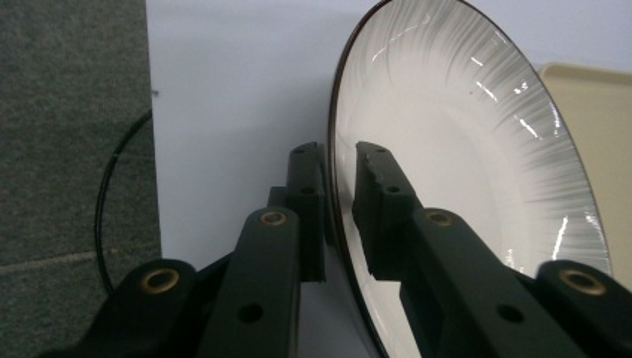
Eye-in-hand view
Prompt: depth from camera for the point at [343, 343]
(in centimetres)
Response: 13.5 centimetres

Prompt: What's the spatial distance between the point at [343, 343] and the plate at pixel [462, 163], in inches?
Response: 4.3 inches

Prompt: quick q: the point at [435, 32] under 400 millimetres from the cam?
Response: yes

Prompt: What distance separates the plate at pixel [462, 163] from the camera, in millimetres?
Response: 173 millimetres

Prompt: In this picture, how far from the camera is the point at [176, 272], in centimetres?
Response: 6.1 centimetres

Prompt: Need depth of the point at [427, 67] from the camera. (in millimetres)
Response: 168 millimetres

